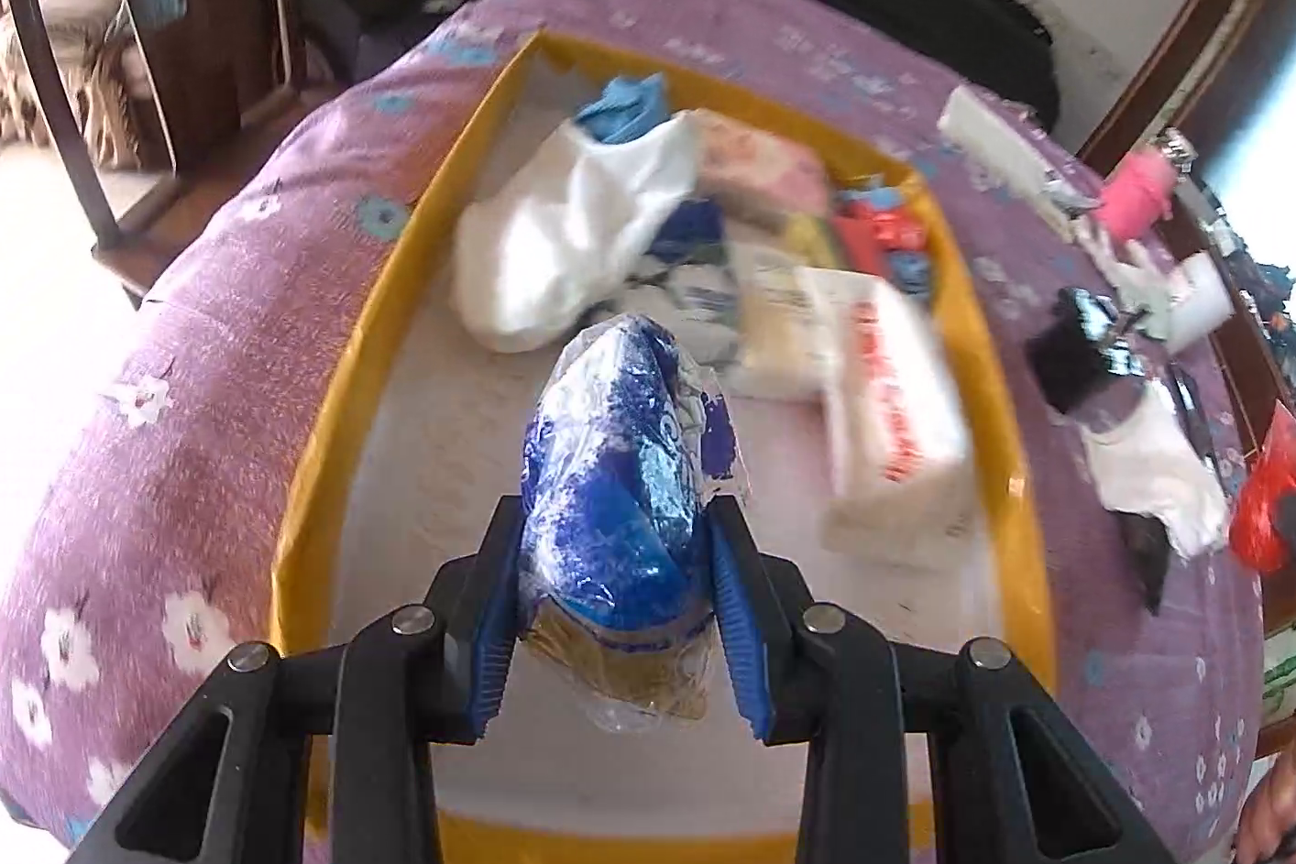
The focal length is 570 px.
If the yellow tray at pixel (298,623) were picked up and set down at the blue plastic-wrapped soft pack, it would have traveled across the image to the right.
Since the yellow tray at pixel (298,623) won't move, the white cloth at pixel (537,251) must go to the left in the image to meet it.
the on-screen vertical direction for getting the yellow tray at pixel (298,623) to the blue plastic-wrapped soft pack is up
Along the image's vertical axis, the white cloth at pixel (537,251) is displaced from the blue plastic-wrapped soft pack in this direction: up.
Camera depth of the white cloth at pixel (537,251) relative to the blue plastic-wrapped soft pack: farther.
With the yellow tray at pixel (298,623) as reference, camera depth of the white cloth at pixel (537,251): farther.
